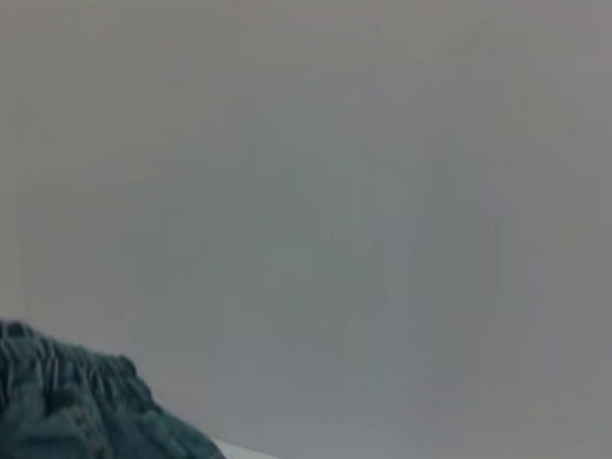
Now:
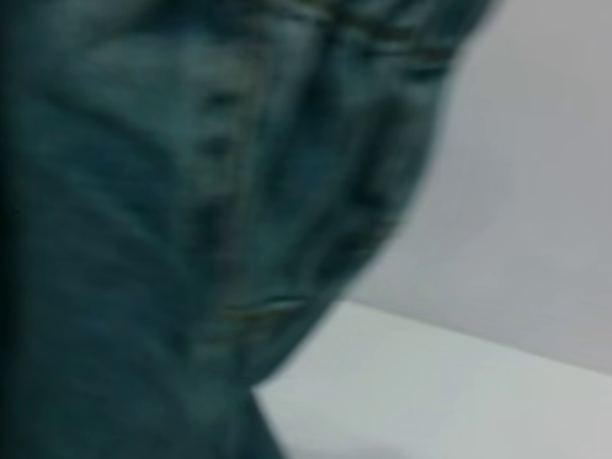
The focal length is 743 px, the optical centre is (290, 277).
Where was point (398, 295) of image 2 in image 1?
[259, 431]
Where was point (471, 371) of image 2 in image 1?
out of view
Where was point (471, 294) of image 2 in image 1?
[312, 428]
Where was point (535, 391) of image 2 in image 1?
out of view
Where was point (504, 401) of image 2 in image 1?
out of view
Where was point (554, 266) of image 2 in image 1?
[367, 403]
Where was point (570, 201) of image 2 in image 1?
[374, 354]
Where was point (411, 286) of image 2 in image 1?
[269, 422]
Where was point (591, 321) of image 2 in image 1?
[395, 447]
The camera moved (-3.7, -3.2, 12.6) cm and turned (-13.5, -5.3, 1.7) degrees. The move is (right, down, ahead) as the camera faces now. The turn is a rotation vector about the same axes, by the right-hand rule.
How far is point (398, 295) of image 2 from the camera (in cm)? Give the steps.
Match in image 1: (259, 431)
Lens distortion: small
Without the rotation = (259, 431) rotated by (13.5, 5.3, -1.7) degrees = (330, 254)
Parallax in x = 330 - 398 = -68 px
Pixels from centre = 330 - 290 = 40 px
Depth = (focal length * move right - pixels from centre * move ahead) / parallax = (743 * (-3.7) - 40 * 12.6) / (-68) = (-2749.1 - 504) / (-68) = -3253.1 / (-68) = 47.8 cm
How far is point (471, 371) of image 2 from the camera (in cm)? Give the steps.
Match in image 1: out of view, so can't triangulate
Depth ≈ 41.7 cm
